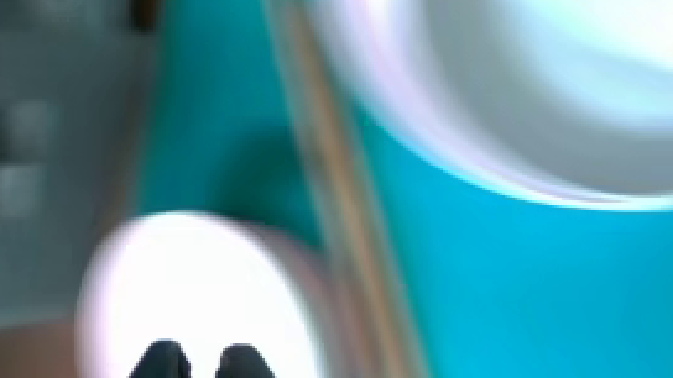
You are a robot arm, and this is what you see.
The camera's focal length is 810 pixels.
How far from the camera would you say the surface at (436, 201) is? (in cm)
The surface at (436, 201) sits about 29.9 centimetres away.
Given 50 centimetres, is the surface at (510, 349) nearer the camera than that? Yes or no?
yes
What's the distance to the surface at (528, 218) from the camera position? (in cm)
The surface at (528, 218) sits about 28.1 centimetres away.
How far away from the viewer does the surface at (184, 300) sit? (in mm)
Maybe 347 millimetres.
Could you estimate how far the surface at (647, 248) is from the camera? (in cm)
The surface at (647, 248) sits about 26.2 centimetres away.
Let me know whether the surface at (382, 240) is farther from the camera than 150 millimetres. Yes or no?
yes
